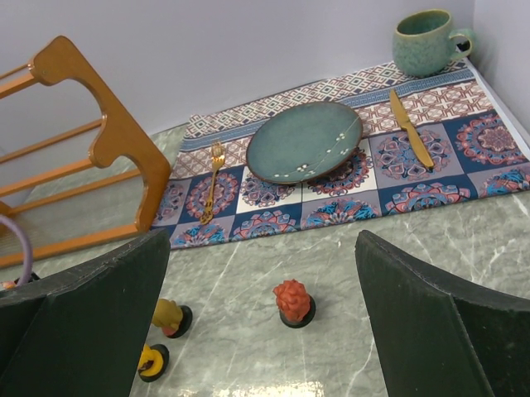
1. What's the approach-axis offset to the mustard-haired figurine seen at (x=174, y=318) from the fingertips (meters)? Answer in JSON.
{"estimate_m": 0.069}
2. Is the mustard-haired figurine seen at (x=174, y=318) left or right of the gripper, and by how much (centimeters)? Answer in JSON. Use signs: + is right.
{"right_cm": -12.4}
